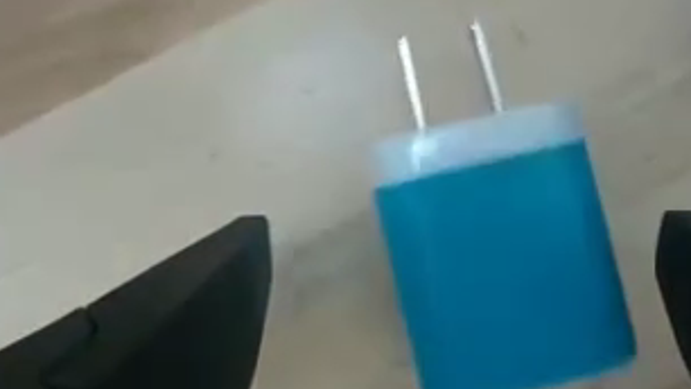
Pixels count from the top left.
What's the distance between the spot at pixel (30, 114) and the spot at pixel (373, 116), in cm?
Just about 6 centimeters.

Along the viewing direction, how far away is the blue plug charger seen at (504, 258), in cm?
About 10 centimeters.

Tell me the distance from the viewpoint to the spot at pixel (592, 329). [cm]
About 10 centimeters.

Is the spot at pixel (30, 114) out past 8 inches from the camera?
No.

